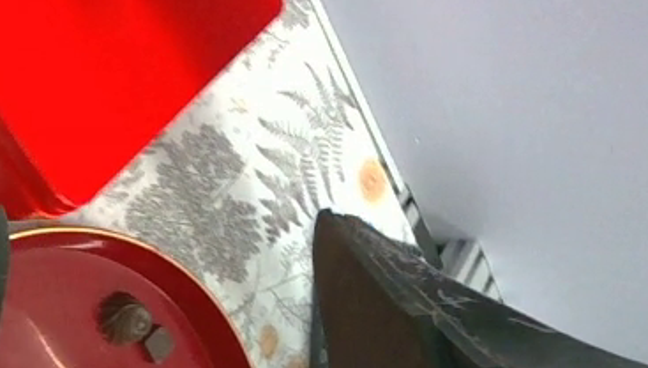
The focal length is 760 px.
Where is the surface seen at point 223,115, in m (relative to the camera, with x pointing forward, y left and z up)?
(0.508, 0.069, 0.046)

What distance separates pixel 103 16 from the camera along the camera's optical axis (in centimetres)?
33.9

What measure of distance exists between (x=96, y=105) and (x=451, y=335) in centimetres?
27.3

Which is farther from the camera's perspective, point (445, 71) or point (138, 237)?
point (445, 71)

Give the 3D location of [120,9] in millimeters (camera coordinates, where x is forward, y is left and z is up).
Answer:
(348, 97, 83)

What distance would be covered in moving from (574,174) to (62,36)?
0.49 meters

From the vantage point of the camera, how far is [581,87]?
0.64 meters

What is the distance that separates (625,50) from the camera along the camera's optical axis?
1.978 ft

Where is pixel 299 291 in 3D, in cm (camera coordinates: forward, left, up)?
(55.8, 2.0, -7.6)

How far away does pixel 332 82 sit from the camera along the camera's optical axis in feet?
2.00

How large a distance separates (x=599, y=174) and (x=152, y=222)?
1.305ft

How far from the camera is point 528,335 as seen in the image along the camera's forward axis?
0.305 ft

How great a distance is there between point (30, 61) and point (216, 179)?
20.4 cm

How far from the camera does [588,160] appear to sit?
675 mm

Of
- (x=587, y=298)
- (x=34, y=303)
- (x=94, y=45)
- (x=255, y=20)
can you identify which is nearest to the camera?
(x=94, y=45)

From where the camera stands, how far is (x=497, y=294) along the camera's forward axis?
2.632 ft

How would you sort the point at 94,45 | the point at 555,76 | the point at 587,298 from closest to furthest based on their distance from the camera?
the point at 94,45
the point at 555,76
the point at 587,298

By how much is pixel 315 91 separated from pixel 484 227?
26.0cm

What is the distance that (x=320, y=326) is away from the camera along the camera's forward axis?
0.57 meters

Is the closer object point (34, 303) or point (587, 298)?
point (34, 303)

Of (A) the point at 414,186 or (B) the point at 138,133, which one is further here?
(A) the point at 414,186

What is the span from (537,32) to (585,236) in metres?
0.20

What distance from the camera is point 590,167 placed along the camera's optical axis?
0.68 metres
